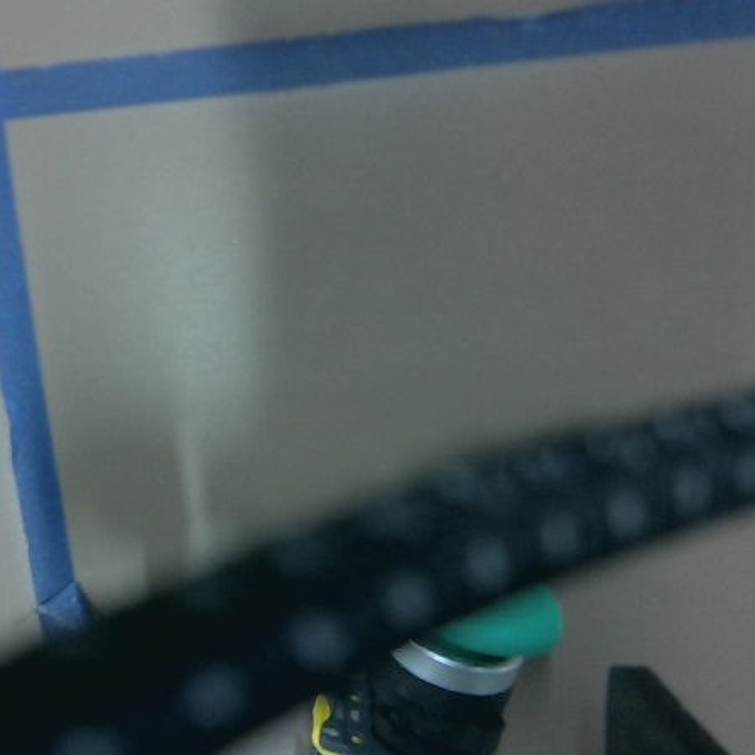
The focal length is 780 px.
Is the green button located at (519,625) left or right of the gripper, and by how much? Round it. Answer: right: 1 in
